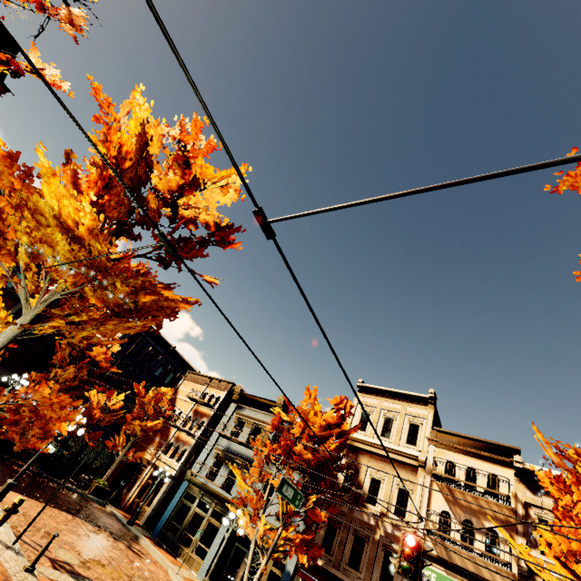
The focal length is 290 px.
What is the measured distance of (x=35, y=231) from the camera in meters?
5.32

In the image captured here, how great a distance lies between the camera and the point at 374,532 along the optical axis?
1523cm

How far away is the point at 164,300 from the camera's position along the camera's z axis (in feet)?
23.5

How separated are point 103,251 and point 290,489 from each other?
915 cm

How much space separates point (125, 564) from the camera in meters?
12.8

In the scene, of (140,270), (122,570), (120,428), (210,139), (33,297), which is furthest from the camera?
(120,428)

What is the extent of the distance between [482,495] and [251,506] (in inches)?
452

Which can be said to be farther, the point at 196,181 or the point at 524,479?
the point at 524,479

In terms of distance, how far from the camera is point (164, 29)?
60.0 inches

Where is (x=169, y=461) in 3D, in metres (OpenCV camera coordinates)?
(-10.16, 14.35, 24.36)

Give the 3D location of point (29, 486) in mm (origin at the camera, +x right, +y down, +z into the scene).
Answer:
(-13343, 10002, 14852)

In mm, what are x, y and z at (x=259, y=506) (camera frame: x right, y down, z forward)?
(-1539, 10594, 14273)

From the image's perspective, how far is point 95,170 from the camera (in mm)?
7082

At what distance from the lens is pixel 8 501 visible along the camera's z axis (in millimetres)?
11609

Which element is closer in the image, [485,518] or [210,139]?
[210,139]

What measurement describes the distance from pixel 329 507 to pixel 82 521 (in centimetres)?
1257

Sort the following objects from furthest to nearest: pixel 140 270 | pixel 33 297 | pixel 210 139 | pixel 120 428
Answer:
pixel 120 428
pixel 33 297
pixel 140 270
pixel 210 139

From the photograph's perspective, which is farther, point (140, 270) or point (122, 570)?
point (122, 570)

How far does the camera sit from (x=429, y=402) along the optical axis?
18.9 m

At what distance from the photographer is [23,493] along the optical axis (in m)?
13.4

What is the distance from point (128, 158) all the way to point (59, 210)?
5.13 ft

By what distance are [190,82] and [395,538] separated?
65.2ft

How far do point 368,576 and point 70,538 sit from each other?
44.2ft
